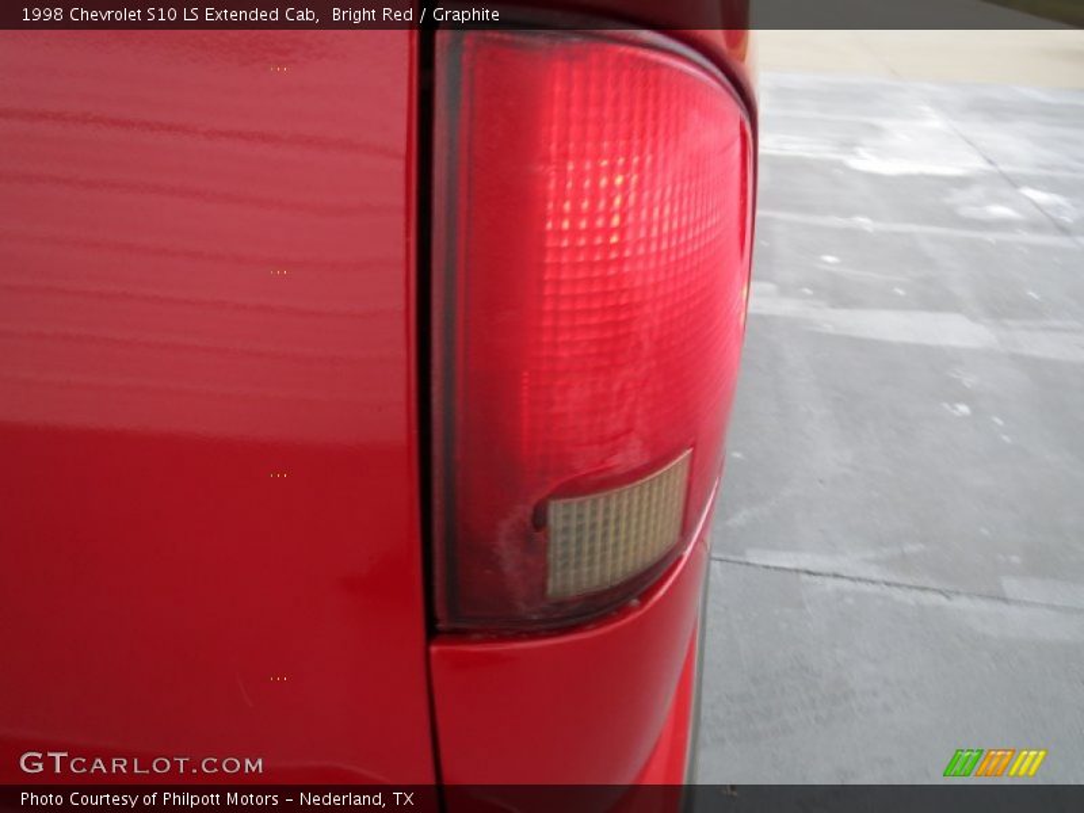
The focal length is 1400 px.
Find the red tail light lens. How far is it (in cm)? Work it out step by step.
Position in the image: (579, 316)
Opposite edges: (554, 625), (599, 35)
Size in the image = √((599 − 554)² + (625 − 35)²) = 592 px
True size ≈ 39.0 cm
Depth = focal length × true size ÷ size in the image = 1400 × 39.0 ÷ 592 = 92.2 cm
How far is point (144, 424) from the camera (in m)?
0.903
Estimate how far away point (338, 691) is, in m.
0.974
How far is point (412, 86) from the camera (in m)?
0.847
